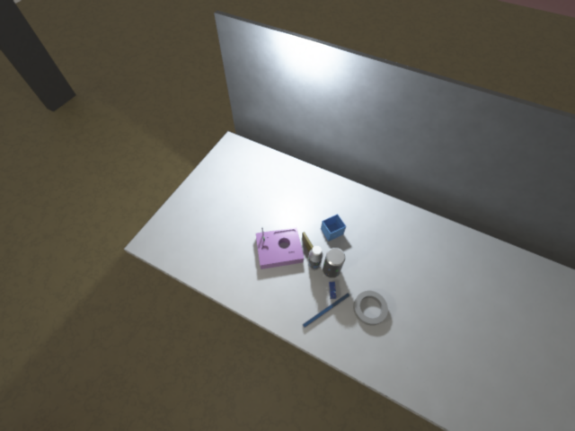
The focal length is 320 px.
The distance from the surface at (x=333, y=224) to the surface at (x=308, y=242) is 17.0 cm.
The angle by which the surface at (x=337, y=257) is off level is 0°.
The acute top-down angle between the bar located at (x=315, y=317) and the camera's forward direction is 56°.
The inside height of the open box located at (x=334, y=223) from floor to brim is 6.3 cm.
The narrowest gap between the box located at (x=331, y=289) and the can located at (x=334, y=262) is 1.7 cm.
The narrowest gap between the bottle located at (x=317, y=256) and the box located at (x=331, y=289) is 6.3 cm.
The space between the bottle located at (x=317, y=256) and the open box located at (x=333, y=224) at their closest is 8.7 cm.
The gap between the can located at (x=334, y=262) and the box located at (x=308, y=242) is 5.1 cm.
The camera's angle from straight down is 32°.
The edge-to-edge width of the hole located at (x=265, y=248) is 2.6 cm.
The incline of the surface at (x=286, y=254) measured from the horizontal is 1°.
